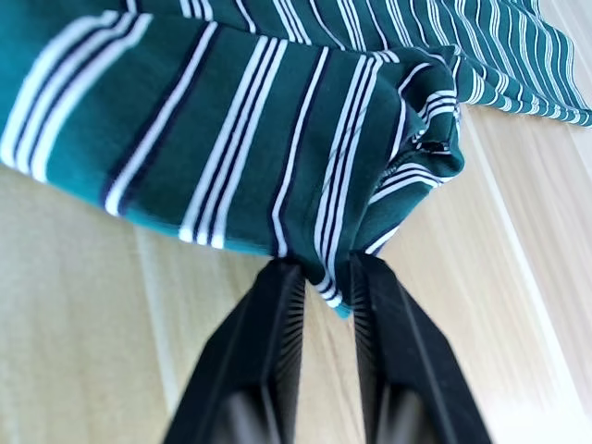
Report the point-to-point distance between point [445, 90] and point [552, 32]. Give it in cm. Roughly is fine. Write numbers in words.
Twenty-six centimetres.
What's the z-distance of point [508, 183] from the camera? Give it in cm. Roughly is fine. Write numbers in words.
Nineteen centimetres.
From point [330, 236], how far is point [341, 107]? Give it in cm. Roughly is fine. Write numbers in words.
Six centimetres.
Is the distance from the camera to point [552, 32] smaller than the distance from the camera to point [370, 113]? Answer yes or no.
No.
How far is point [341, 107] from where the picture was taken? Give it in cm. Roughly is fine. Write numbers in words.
Twelve centimetres.
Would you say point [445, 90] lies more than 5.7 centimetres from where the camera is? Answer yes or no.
Yes.
